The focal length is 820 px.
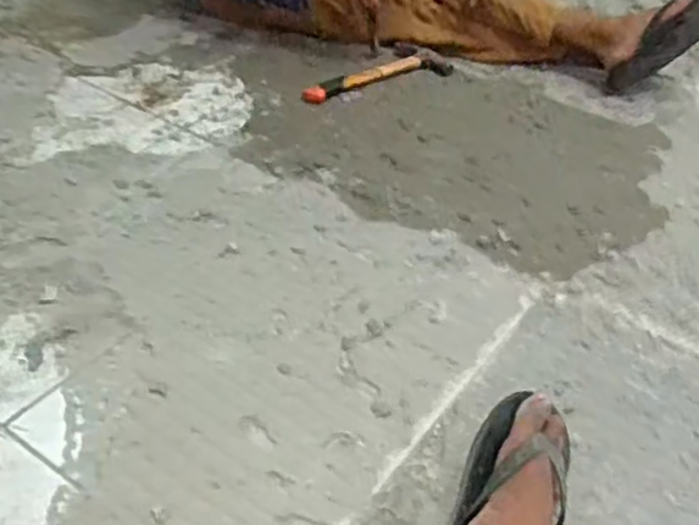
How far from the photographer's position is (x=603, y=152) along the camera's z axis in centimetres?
143.8

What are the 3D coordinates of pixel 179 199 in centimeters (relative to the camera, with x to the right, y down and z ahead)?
(-25.5, -9.5, 122.8)

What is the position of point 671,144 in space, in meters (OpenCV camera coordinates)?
(0.568, -0.208, 1.470)

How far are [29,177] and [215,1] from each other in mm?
645

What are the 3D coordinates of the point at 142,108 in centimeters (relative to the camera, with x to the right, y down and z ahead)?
(-36.3, -27.0, 142.4)

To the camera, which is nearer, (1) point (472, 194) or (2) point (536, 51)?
(1) point (472, 194)

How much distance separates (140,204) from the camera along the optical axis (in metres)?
1.208

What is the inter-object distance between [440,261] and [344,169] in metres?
0.259

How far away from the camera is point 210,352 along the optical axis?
0.996 meters

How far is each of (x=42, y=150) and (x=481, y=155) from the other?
0.723 metres

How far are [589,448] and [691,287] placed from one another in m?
0.363

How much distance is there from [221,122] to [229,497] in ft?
2.483

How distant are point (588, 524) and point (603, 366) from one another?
0.235 metres

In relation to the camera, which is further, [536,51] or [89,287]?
[536,51]

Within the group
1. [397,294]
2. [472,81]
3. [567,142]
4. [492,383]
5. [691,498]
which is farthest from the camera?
[472,81]

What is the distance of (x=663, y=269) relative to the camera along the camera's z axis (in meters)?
1.199

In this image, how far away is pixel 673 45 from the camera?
1.531 meters

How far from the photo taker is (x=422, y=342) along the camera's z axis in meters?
1.039

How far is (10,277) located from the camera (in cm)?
106.2

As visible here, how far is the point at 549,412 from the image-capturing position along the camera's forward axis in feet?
2.799

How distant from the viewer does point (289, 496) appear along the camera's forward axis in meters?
0.847

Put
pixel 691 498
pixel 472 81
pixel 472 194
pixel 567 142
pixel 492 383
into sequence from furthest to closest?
pixel 472 81
pixel 567 142
pixel 472 194
pixel 492 383
pixel 691 498

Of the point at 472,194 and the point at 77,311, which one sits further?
the point at 472,194
